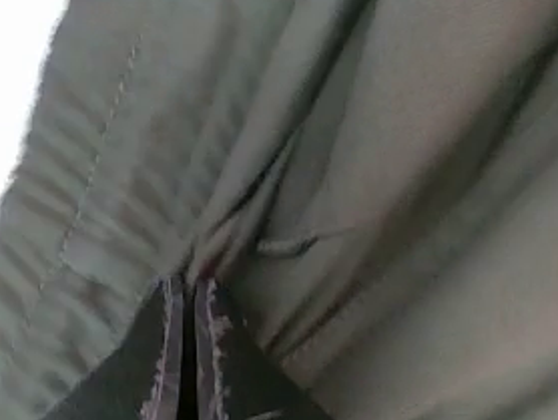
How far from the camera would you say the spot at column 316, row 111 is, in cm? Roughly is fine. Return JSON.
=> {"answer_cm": 17}
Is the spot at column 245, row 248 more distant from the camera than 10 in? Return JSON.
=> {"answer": false}
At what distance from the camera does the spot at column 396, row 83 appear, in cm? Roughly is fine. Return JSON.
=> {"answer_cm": 16}
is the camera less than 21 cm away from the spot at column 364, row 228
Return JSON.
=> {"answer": true}
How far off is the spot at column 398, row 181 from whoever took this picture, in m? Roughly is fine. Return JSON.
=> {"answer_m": 0.16}
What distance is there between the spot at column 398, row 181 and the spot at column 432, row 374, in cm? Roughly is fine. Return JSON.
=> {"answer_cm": 4}
